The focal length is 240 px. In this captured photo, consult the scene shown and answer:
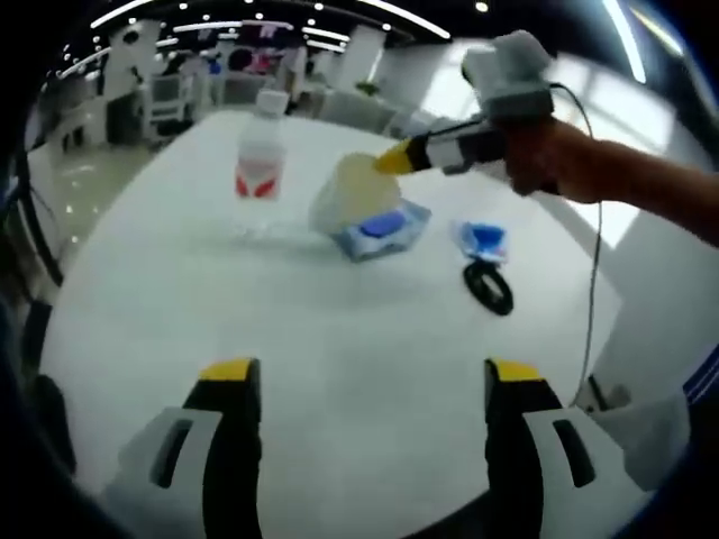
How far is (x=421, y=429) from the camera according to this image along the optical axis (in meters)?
0.175

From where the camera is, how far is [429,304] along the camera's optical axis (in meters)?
0.298

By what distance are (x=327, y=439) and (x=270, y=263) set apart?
0.633 feet

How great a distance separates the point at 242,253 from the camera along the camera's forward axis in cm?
25.1

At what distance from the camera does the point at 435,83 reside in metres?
3.315

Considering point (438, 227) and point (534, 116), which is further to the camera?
point (438, 227)

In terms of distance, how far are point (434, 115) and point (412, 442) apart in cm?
394.9

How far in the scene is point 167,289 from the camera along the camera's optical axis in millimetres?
178

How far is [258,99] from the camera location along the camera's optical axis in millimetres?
170

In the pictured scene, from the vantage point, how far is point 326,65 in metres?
3.697

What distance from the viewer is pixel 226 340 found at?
17.5 centimetres

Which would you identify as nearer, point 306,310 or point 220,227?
point 306,310

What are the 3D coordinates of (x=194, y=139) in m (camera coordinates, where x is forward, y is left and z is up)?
(0.429, 0.448, 0.321)

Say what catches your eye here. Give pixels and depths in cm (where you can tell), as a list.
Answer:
- white table (281,337): 20.0 cm
- clear water bottle (261,156)
- blue wipes pack (382,228): 36.2 cm
- black ring (489,286)

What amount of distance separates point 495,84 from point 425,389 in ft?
0.876

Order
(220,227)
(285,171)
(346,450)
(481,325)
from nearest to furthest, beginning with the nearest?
(346,450) < (220,227) < (481,325) < (285,171)

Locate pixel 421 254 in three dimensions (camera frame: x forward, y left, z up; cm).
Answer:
(37.6, -8.4, 1.6)

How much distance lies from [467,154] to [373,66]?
5756 millimetres
